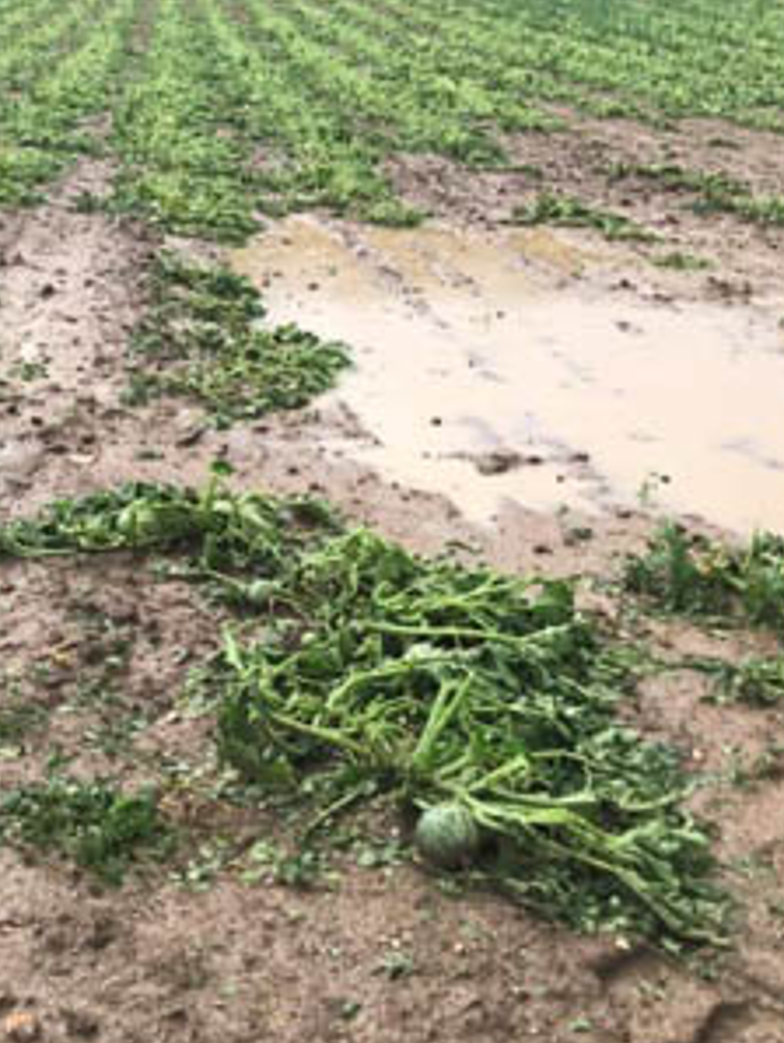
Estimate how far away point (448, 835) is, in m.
3.908
